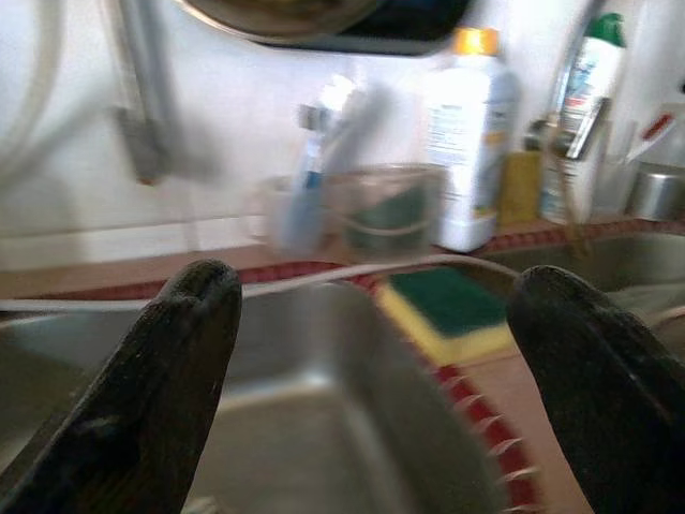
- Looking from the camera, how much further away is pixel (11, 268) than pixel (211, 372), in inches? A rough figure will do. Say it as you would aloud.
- fourteen inches
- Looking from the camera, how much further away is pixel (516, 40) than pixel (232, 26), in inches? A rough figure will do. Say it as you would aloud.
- five inches
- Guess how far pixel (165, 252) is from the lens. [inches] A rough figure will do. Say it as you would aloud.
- eighteen inches
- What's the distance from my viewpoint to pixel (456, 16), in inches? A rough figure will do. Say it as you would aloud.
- seventeen inches
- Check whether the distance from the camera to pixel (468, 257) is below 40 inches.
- yes
